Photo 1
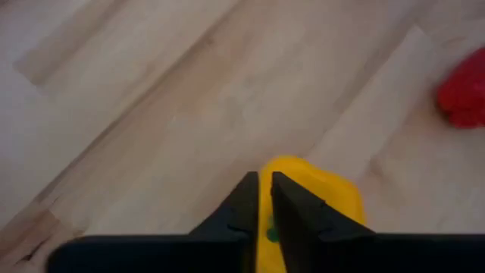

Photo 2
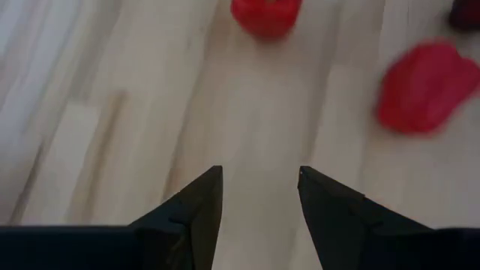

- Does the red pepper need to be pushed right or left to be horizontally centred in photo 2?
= left
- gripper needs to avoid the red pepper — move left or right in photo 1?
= left
